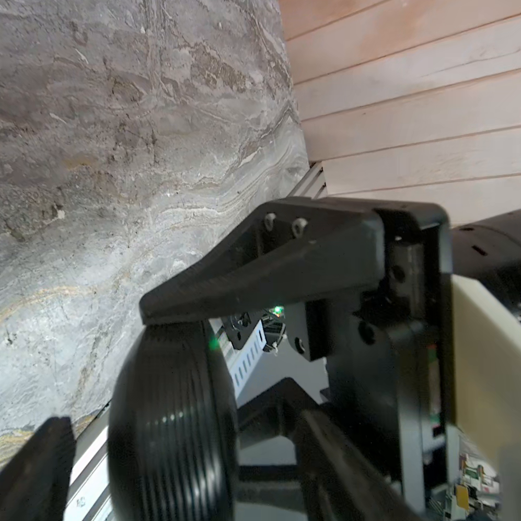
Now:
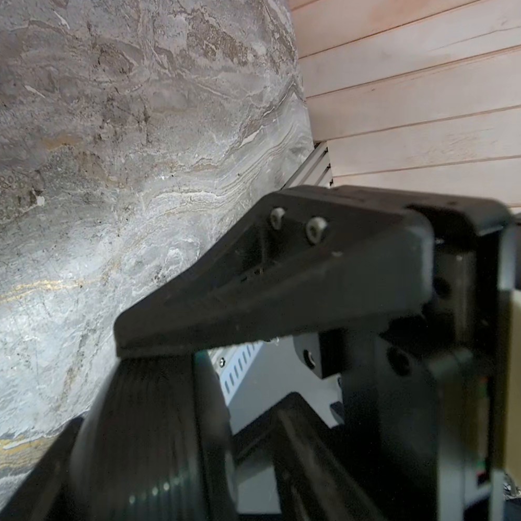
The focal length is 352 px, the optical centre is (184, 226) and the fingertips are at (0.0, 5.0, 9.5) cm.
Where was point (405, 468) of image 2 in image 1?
[376, 426]
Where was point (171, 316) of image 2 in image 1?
[185, 293]
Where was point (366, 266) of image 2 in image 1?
[334, 250]
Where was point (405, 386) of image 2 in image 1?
[372, 353]
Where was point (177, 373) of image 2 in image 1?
[192, 335]
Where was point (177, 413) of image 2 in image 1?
[194, 362]
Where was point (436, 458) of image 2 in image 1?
[397, 409]
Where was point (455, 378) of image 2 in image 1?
[409, 342]
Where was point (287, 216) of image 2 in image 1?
[277, 219]
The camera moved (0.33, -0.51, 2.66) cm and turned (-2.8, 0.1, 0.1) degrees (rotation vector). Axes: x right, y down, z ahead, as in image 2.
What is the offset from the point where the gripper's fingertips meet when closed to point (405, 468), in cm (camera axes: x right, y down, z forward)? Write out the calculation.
In image 1: (376, 426)
Lens distortion: small
Corrected for the turn = (376, 426) rotated by (2.8, -0.1, -0.1) degrees = (371, 403)
Disparity in y = 403 - 468 = -65 px
Pixels from centre = 403 - 226 = 177 px
Depth = (focal length × move down - pixels from centre × move ahead) / disparity = (352 × (-0.51) - 177 × 2.66) / (-65) = (-179.52 - 470.82) / (-65) = -650.34 / (-65) = 10.0 cm
Right of the camera ≈ 6.3 cm
Down from the camera ≈ 6.4 cm
Offset = (right, down, depth) - fingertips = (6.3, 6.4, 10.0) - (0.0, 5.0, 9.5) = (6.3, 1.4, 0.5) cm
Between the fingers? no
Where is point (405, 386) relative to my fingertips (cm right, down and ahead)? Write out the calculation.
In image 1: (372, 353)
Lens distortion: small
Corrected for the turn = (372, 353) rotated by (2.8, -0.1, -0.1) degrees = (368, 333)
Disparity in y = 333 - 386 = -53 px
Pixels from centre = 333 - 226 = 107 px
Depth = (focal length × move down - pixels from centre × move ahead) / disparity = (352 × (-0.51) - 107 × 2.66) / (-53) = (-179.52 - 284.62) / (-53) = -464.14 / (-53) = 8.8 cm
Right of the camera ≈ 5.5 cm
Down from the camera ≈ 3.7 cm
Offset = (right, down, depth) - fingertips = (5.5, 3.7, 8.8) - (0.0, 5.0, 9.5) = (5.5, -1.3, -0.7) cm
Between the fingers? no
